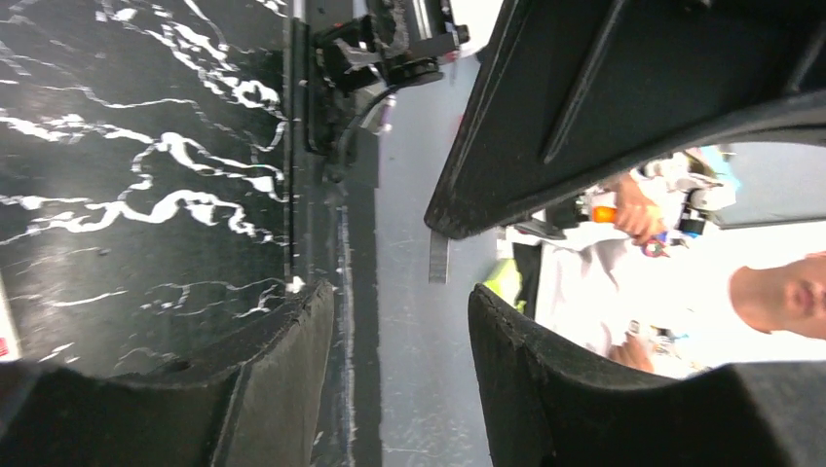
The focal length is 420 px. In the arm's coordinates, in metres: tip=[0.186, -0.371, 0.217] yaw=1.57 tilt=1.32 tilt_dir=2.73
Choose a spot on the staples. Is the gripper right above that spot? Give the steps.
Staples: at (438, 258)
Going straight down, the gripper lands at: (123, 303)
Error right in the picture ≈ -0.011 m, after correcting for the viewing angle (in raw pixels, the point is right of the landing spot)
Error up in the picture ≈ 0.007 m
Picture right, in the arm's axes = (cos(yaw), sin(yaw)) = (cos(1.57), sin(1.57)) = (0.001, 1.000)
Picture up, in the arm's axes = (-sin(yaw), cos(yaw)) = (-1.000, 0.001)
Move = error right × picture right + error up × picture up = -0.011 × (0.001, 1.000) + 0.007 × (-1.000, 0.001) = (-0.007, -0.011) m
Target = tip + move = (0.186, -0.371) + (-0.007, -0.011) = (0.179, -0.382) m
Distance to move = √((-0.007)² + (-0.011)²) = 0.013 m
Lined up (within 0.02 m)? 0.013 < 0.02, so yes
